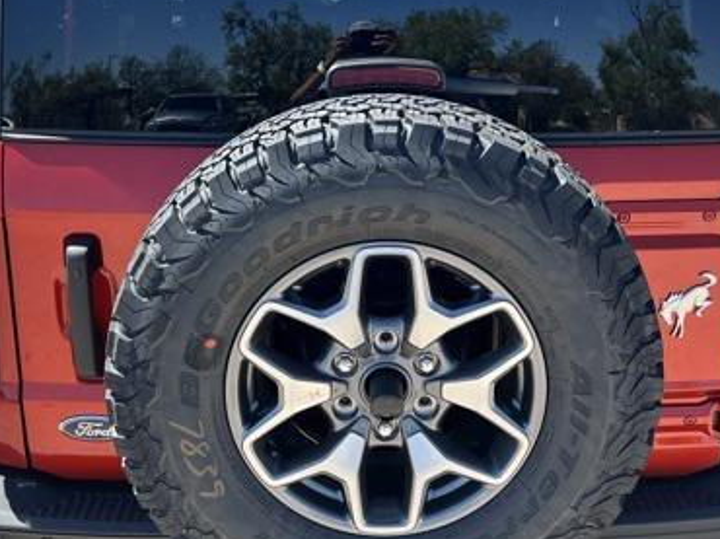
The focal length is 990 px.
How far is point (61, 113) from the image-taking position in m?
2.03

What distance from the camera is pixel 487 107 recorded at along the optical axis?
2.07 m

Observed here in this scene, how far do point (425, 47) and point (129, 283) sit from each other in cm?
79

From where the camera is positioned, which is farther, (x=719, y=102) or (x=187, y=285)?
(x=719, y=102)

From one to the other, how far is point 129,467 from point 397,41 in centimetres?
101

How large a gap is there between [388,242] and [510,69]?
550mm

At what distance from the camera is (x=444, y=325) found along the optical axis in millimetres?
1816

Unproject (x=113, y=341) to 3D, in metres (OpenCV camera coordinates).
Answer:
(-0.45, 0.13, 1.81)

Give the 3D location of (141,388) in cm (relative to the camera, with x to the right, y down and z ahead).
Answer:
(-40, 21, 181)

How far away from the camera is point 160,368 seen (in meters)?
1.80

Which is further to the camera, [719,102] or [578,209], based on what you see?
[719,102]

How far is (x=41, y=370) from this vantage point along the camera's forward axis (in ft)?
7.02

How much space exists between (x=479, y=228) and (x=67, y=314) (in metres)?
0.90

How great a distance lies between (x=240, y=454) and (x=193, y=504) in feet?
0.43

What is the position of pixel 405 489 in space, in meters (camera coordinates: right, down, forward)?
(0.09, 0.43, 1.94)

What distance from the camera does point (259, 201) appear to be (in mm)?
1711

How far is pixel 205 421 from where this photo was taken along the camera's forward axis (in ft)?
6.02

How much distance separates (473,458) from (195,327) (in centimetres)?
60

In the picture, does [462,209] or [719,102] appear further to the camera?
[719,102]

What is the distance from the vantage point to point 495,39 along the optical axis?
2069mm

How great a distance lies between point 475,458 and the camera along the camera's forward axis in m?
1.94
